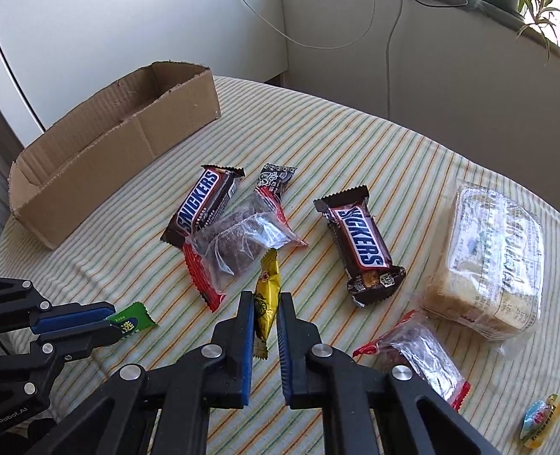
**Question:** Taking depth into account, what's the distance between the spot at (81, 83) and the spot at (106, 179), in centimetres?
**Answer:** 22.8 centimetres.

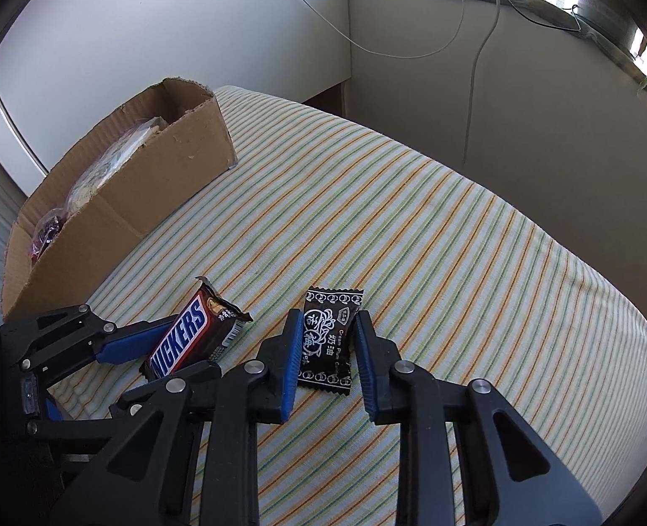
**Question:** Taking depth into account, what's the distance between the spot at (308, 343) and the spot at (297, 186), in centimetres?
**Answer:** 10.6 centimetres.

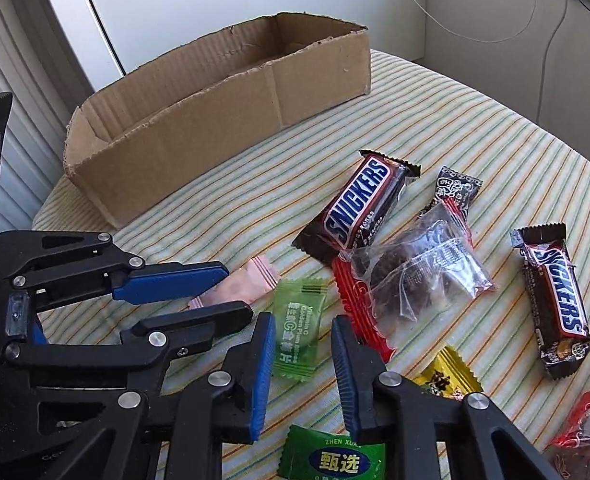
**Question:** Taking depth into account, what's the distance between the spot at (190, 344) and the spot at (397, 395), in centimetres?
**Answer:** 8.0 centimetres.

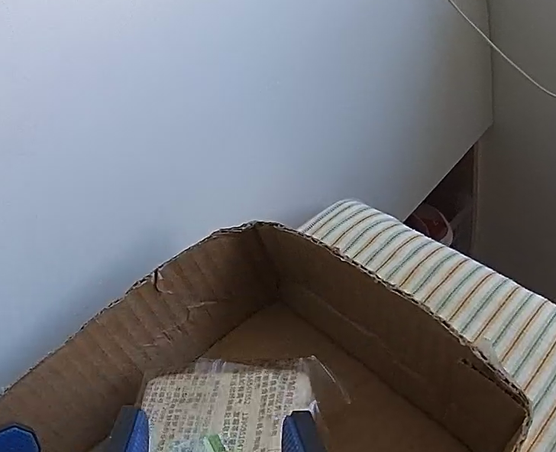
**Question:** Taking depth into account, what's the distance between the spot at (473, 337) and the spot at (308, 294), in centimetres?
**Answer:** 9.0 centimetres.

